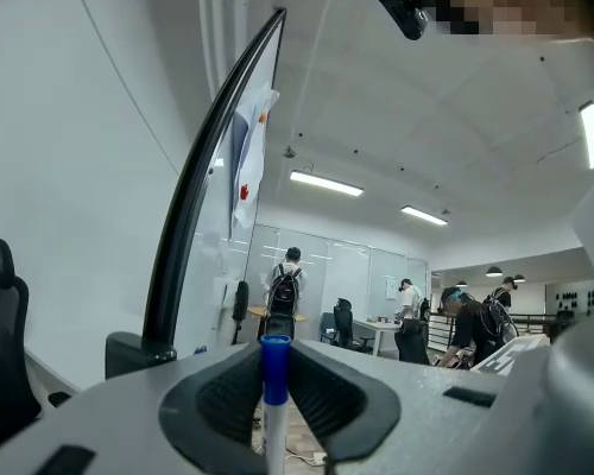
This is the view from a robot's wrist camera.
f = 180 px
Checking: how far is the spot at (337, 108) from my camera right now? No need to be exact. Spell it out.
Eight feet.

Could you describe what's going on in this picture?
A black gripper in the foreground holds a white marker-like object with a blue top, close to a pale tabletop. Beyond it is a bright room with whiteboard-like panels, office chairs, desks and ceiling lights. Several people wearing backpack-like gear are standing or leaning over around the room.

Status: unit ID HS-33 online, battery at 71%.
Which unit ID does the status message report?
HS-33

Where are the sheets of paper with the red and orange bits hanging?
On the upright black-framed board

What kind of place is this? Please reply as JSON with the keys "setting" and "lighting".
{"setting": "indoor office or workshop space", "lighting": "bright ceiling lights"}

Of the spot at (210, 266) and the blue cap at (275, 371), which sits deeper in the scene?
The spot at (210, 266).

